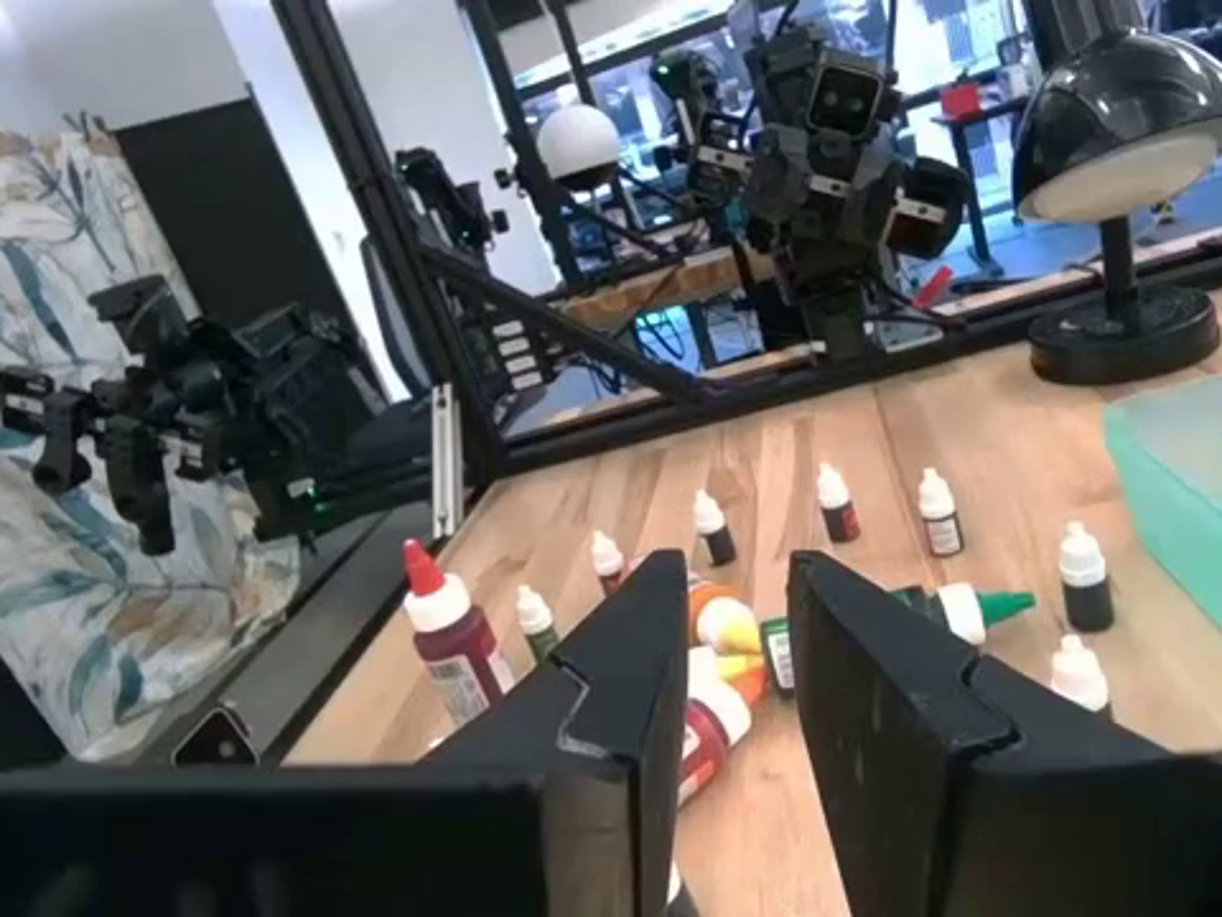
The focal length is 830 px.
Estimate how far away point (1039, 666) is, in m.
0.35
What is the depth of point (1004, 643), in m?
0.37
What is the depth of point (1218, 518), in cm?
29.6
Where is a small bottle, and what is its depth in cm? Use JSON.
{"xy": [1088, 594], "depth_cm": 35.2}
